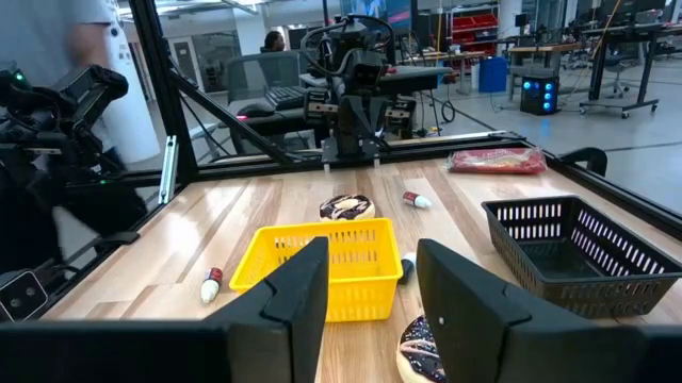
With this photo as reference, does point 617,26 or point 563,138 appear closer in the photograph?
point 563,138

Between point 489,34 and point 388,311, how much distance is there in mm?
5125

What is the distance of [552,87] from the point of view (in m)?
4.226

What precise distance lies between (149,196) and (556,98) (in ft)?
15.881

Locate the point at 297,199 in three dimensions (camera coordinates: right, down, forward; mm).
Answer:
(-77, 12, 617)

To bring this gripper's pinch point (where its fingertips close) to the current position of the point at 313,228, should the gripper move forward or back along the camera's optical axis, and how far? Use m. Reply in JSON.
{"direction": "forward", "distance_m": 0.278}

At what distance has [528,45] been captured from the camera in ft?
14.565

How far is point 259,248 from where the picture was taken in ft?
1.209

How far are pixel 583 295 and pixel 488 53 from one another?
522.2cm

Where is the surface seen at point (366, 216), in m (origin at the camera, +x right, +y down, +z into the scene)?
(0.034, 0.033, 0.482)

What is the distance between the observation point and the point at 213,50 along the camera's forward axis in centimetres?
420.7

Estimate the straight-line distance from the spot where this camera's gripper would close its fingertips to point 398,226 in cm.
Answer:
39.0

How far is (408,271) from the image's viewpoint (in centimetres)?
37.1

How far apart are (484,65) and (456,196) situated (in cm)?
496.4

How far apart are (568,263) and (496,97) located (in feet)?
16.752

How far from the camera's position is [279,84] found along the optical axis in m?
1.865

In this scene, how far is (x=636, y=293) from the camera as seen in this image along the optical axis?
0.276m

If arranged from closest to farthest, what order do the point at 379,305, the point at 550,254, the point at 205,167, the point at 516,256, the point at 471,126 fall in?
the point at 379,305
the point at 516,256
the point at 550,254
the point at 205,167
the point at 471,126

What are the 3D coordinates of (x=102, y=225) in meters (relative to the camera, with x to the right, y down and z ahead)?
(-0.446, 0.060, 0.641)

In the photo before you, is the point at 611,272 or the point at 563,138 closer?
the point at 611,272

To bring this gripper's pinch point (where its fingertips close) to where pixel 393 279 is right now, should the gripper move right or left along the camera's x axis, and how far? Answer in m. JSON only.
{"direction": "right", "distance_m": 0.033}

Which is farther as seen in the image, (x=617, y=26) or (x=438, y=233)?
(x=617, y=26)

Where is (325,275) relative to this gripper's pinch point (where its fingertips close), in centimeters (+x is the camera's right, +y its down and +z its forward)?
(-1.5, 0.4, -1.6)

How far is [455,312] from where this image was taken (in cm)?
7.8

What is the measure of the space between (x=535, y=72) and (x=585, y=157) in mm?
4533

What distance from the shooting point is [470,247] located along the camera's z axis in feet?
1.380

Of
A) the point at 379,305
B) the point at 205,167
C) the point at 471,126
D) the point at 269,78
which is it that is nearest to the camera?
the point at 379,305
